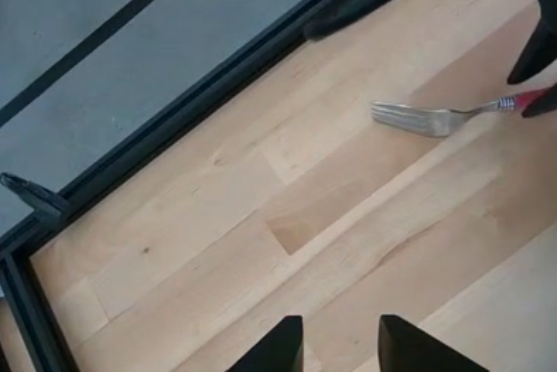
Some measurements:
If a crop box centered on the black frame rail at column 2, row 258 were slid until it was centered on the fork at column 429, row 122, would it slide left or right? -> right
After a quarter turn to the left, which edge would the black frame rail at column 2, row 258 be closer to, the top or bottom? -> bottom
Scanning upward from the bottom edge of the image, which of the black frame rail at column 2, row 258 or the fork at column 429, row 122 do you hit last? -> the fork
